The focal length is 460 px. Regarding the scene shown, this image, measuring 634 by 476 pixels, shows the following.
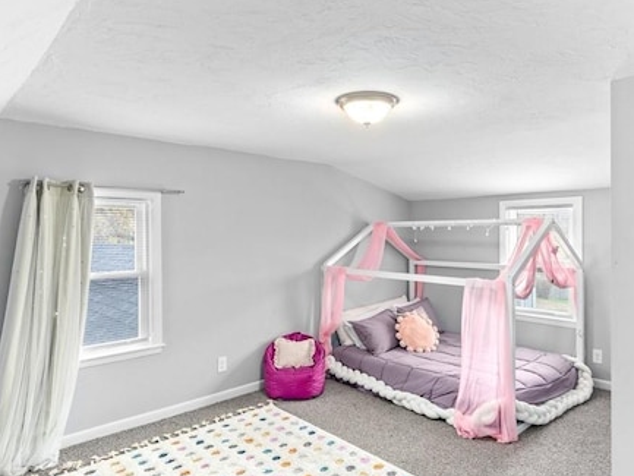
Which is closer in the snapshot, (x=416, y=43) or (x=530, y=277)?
(x=416, y=43)

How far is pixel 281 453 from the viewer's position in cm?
304

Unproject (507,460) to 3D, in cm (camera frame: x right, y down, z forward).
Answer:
(122, 142, 284)

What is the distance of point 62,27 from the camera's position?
179cm

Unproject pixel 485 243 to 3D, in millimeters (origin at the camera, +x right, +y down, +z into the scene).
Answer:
(1849, 64, 4929)

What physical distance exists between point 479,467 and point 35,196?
324 cm

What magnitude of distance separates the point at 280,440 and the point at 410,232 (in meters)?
3.22

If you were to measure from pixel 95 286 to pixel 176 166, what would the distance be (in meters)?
1.09

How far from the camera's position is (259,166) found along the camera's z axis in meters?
4.25

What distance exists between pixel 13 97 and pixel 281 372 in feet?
8.94

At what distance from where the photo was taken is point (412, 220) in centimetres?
573

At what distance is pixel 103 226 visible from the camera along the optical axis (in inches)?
141

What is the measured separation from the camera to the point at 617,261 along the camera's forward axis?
209cm

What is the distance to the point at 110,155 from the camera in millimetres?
3430

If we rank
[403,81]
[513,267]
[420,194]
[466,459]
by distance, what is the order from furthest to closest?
[420,194], [513,267], [466,459], [403,81]

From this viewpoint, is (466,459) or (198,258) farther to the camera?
(198,258)

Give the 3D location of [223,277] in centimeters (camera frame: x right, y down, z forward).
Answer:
(-80, 34, 404)

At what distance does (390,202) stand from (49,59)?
3.96 meters

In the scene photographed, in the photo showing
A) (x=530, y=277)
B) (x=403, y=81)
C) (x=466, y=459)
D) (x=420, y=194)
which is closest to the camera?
(x=403, y=81)

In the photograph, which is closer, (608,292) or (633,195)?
(633,195)

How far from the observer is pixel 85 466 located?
2976 mm

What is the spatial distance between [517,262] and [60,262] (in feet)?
10.5

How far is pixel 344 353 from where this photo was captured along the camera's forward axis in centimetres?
447
